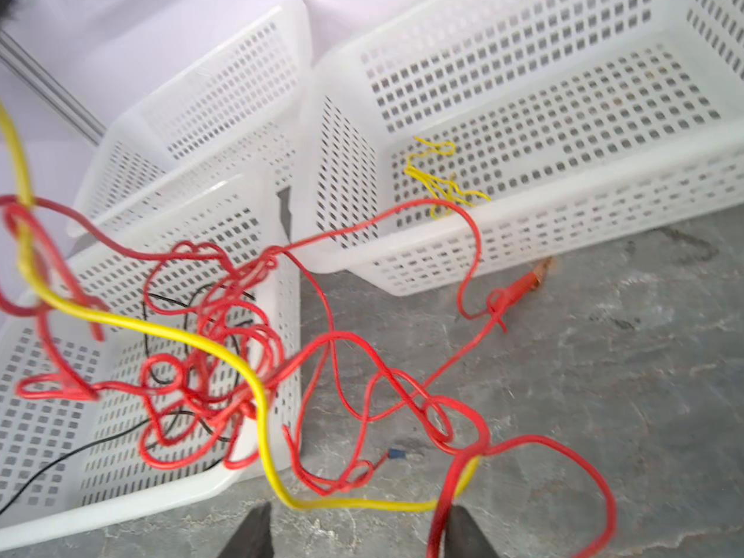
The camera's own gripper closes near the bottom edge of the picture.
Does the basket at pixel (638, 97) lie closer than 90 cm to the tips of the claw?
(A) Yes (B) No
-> A
